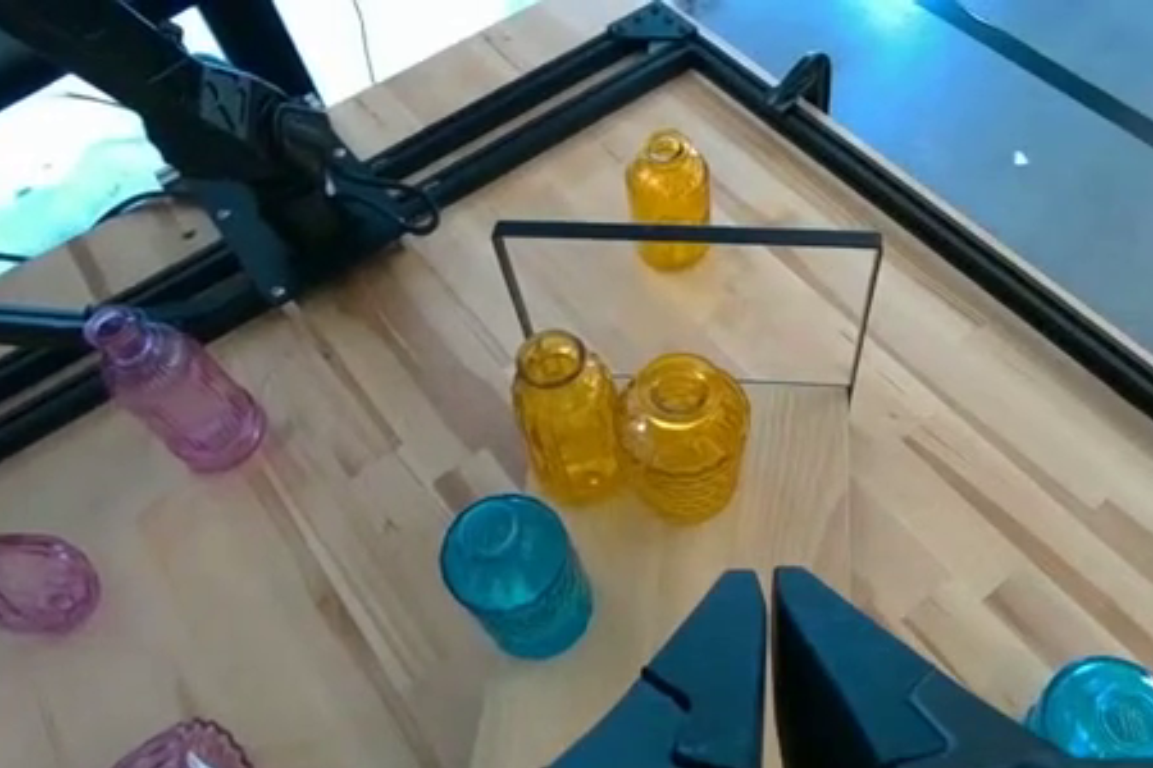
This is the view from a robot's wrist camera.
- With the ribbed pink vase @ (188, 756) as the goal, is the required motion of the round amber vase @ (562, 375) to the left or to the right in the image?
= left
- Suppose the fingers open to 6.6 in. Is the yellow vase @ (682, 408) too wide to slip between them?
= No
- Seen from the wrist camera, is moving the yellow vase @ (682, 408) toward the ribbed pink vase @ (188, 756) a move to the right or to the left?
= left
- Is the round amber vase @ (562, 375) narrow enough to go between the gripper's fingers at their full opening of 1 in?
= No
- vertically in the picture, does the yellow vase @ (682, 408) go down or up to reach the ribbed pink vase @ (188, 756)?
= down
